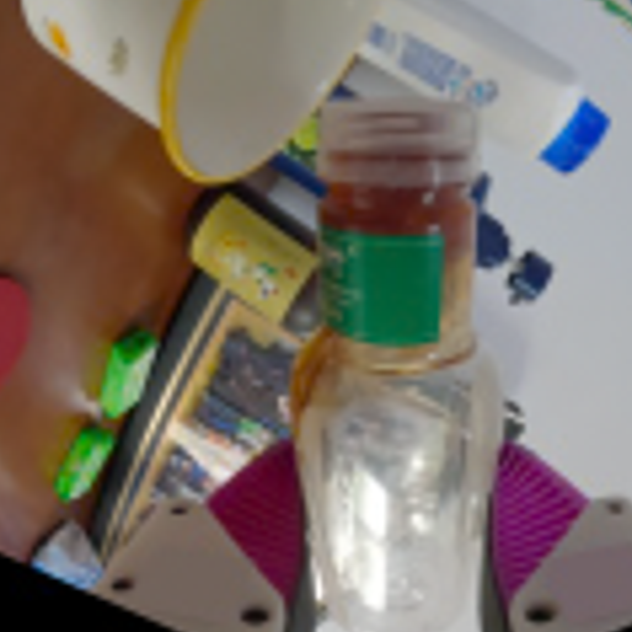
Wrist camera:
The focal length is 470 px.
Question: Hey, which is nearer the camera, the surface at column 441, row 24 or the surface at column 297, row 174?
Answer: the surface at column 441, row 24

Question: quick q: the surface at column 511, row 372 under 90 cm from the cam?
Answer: yes

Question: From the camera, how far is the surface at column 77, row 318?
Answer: 27.7 cm

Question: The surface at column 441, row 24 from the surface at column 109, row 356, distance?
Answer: 33.2 cm

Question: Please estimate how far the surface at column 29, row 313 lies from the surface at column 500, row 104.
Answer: 28.4 cm

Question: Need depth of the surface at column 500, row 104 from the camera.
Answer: 22.4 cm

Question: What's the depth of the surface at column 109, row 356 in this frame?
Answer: 35.1 cm

